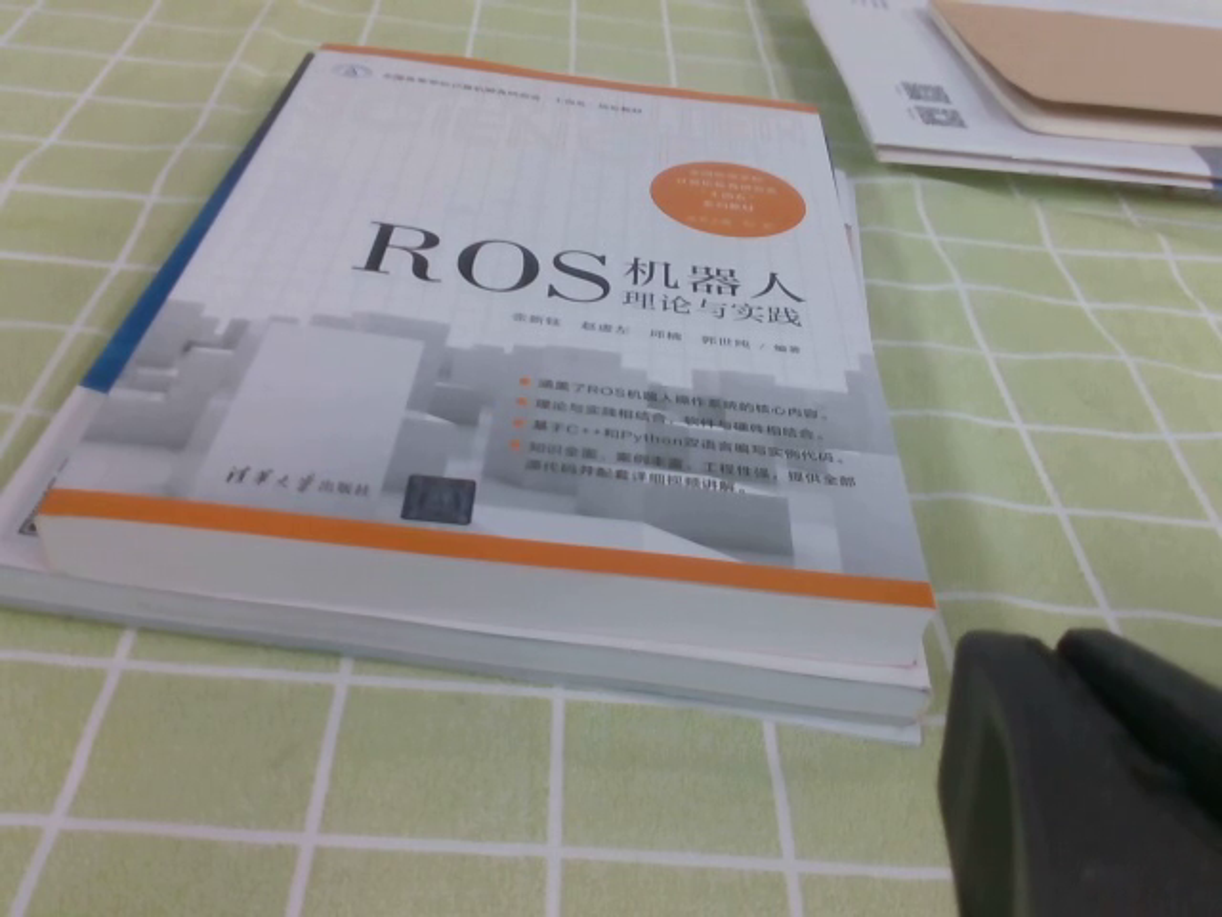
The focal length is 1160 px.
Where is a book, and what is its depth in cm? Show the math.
Position in the image: (554, 346)
Opposite edges: (128, 314), (891, 429)
Apparent size = √((891 - 128)² + (429 - 314)²) = 772 px
Physical size ≈ 20.1 cm
Depth = focal length · physical size / apparent size = 1160 · 20.1 / 772 = 30.2 cm
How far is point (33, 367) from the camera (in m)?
0.330
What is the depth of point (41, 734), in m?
0.243
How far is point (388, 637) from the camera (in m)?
0.255
